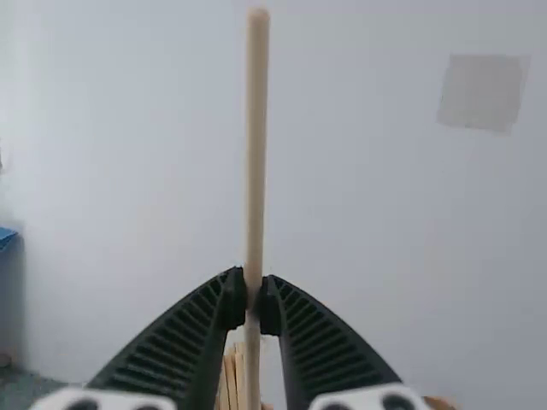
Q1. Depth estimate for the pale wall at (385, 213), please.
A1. 13.2in

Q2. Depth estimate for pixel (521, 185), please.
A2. 11.7in

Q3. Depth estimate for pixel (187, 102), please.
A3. 14.8in

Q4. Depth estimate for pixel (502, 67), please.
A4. 11.5in

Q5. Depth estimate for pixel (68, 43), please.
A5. 16.2in

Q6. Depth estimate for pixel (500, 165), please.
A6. 11.8in

